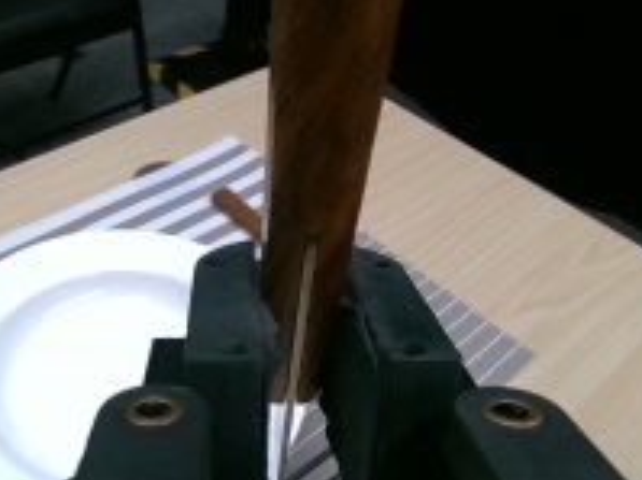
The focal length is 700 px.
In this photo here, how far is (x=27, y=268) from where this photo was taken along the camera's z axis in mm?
406

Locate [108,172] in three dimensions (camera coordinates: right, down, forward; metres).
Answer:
(-0.169, -0.054, 0.540)

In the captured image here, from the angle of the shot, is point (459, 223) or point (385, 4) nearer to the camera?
point (385, 4)

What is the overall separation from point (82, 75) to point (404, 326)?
1.809m

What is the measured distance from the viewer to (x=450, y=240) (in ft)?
1.782

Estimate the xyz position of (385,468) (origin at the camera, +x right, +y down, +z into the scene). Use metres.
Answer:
(0.007, 0.027, 0.082)

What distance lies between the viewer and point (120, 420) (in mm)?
66

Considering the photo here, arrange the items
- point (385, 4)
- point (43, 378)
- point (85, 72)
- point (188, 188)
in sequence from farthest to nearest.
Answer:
point (85, 72) > point (188, 188) > point (43, 378) > point (385, 4)

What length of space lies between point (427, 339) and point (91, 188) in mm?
480

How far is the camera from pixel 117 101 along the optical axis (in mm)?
1670

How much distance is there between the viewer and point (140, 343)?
0.410 m

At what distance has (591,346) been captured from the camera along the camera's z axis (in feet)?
1.594

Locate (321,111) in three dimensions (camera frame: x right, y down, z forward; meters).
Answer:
(0.000, -0.013, 0.073)

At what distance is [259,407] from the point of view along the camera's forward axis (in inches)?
2.99

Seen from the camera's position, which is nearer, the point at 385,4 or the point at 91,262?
the point at 385,4

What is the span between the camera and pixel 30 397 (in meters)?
0.367

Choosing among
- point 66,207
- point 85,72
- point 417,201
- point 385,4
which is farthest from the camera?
point 85,72

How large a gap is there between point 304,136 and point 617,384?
44.4 centimetres

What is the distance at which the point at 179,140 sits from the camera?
585 mm

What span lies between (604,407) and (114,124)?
1.377 metres

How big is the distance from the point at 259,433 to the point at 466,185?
0.543m

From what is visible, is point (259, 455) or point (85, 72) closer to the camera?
point (259, 455)
